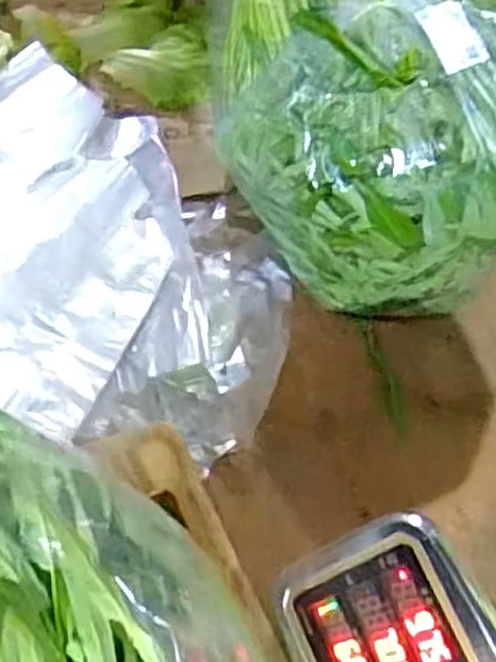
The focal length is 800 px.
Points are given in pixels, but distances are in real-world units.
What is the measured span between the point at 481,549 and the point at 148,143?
688 millimetres

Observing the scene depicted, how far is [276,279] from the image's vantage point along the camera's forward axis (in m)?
1.038

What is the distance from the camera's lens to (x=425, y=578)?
0.572 metres

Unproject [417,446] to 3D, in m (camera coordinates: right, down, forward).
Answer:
(0.207, 0.140, 0.983)

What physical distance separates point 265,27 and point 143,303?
1.236 ft

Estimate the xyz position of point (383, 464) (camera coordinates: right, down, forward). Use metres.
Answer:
(0.165, 0.162, 0.983)

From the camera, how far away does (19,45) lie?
1.173 meters

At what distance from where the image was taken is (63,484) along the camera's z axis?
0.494m

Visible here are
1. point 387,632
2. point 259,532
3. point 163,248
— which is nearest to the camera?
point 387,632

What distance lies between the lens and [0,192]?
3.489 feet

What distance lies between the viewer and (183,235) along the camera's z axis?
1.077 meters

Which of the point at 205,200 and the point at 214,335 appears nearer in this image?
the point at 214,335

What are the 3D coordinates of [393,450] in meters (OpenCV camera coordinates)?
(0.178, 0.146, 0.987)

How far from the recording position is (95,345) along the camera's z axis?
3.314ft

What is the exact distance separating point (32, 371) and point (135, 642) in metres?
0.559

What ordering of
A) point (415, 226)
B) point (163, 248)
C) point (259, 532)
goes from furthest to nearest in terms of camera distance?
point (163, 248) > point (259, 532) > point (415, 226)

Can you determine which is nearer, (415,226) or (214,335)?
(415,226)

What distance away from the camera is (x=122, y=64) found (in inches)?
46.38

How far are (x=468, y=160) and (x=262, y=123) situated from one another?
0.749 feet

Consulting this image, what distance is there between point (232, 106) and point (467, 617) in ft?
1.891

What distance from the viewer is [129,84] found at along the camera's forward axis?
1180 millimetres

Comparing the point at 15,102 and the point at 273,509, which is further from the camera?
the point at 15,102

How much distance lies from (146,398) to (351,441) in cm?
26.0
